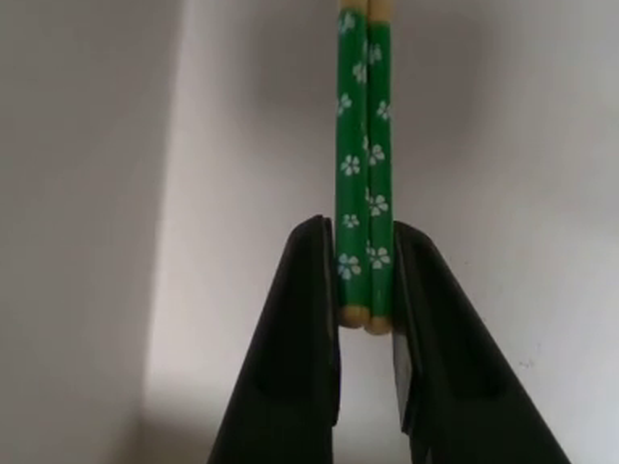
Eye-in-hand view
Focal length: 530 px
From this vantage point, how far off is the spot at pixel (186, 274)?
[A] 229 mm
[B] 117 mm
A

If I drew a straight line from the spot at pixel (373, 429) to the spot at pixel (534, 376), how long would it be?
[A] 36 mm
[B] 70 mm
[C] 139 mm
B

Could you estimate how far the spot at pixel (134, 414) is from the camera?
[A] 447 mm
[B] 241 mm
B

